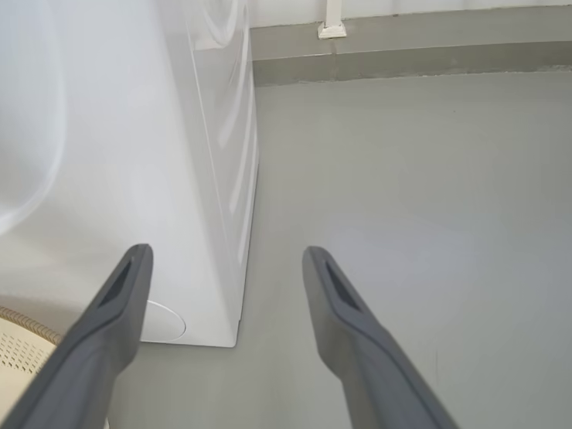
More than 30 inches between the camera and point (557,280)? (Y/N)
=> N.
Figure out the depth difference between point (280,30) and the closer point (5,117)
(in inches)
=> 32.1 inches.
closest to cam between point (133,396) and point (428,263)?
=> Point (133,396).
what's the real distance point (557,280) to point (280,30)
(in inches)
=> 34.3 inches.
